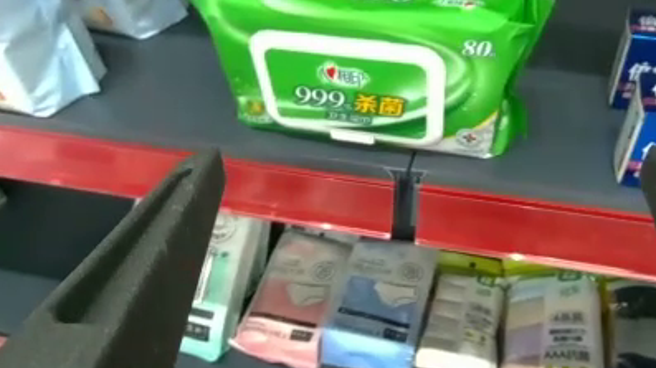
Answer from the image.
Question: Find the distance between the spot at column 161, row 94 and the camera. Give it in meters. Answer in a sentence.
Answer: From where the picture was taken, the spot at column 161, row 94 is about 0.443 meters away.

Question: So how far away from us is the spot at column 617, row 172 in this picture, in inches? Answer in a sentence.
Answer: The range from the camera to the spot at column 617, row 172 is 12.6 inches.

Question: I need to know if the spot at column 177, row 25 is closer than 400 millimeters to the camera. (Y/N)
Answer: N

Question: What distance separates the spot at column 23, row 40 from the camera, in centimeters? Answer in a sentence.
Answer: The distance between the lens and the spot at column 23, row 40 is 40.5 centimeters.

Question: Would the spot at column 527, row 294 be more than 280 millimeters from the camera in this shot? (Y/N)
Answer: Y

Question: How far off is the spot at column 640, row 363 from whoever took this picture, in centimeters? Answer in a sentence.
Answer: The spot at column 640, row 363 has a depth from the camera of 54.7 centimeters.

